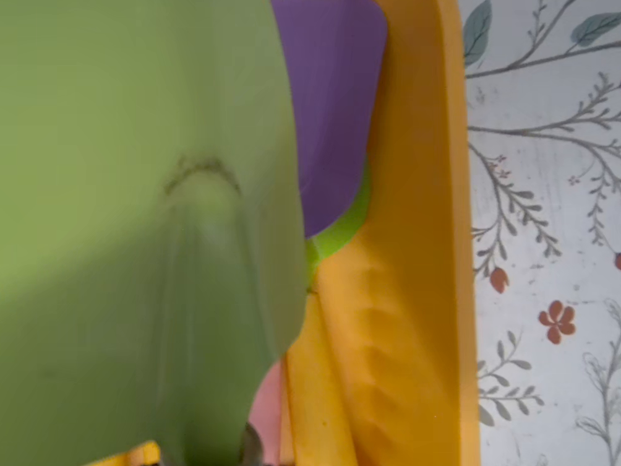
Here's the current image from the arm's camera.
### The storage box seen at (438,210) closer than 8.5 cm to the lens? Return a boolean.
False

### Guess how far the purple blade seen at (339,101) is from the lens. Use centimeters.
Approx. 16.4 cm

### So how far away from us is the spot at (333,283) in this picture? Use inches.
Approx. 7.5 in

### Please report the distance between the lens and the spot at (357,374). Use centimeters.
Approx. 18.9 cm

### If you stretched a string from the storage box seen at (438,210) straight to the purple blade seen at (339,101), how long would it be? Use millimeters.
Approx. 54 mm

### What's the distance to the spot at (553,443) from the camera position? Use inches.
Approx. 8.5 in

